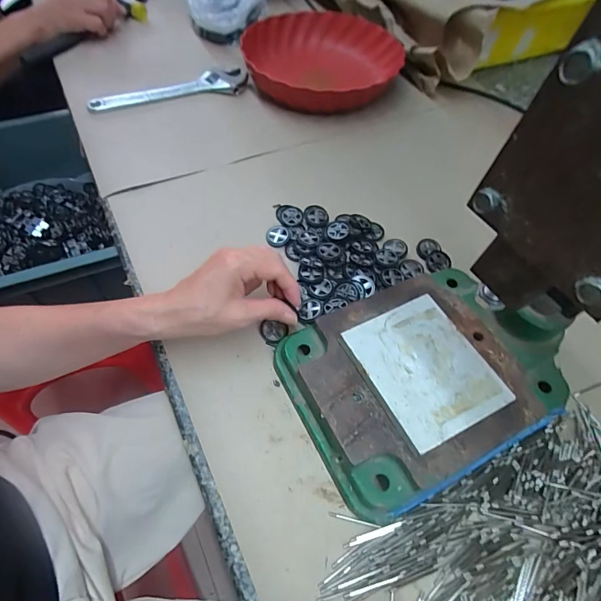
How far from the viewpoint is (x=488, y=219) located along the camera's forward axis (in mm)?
181

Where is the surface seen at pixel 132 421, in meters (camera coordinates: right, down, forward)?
(-0.196, 0.141, 0.403)

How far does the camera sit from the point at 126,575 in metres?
0.40

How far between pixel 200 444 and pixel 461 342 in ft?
0.77

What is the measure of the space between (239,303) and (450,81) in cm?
54.3

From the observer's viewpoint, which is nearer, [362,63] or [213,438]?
[213,438]

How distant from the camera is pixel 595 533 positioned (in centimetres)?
29.0

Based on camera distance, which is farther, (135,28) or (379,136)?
(135,28)

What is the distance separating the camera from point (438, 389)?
0.29 m

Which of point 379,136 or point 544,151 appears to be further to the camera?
point 379,136

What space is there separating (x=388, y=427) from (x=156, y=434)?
0.27 metres

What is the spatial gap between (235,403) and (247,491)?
7.2 centimetres

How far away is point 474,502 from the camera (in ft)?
0.97

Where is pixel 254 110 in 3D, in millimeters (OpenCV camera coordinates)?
(-76, -292, 574)

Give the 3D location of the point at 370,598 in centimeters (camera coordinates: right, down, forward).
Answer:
(4.7, 20.8, 25.3)

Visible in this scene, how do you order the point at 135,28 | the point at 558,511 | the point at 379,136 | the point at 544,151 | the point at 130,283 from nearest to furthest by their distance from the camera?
the point at 544,151 → the point at 558,511 → the point at 130,283 → the point at 379,136 → the point at 135,28

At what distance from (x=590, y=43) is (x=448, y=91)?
0.58m

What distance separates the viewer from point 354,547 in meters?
0.27

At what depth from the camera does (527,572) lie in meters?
0.27

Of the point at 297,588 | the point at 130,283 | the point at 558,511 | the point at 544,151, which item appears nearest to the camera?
the point at 544,151

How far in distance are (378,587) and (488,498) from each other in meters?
0.11

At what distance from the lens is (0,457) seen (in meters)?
0.35

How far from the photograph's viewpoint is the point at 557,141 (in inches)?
5.71
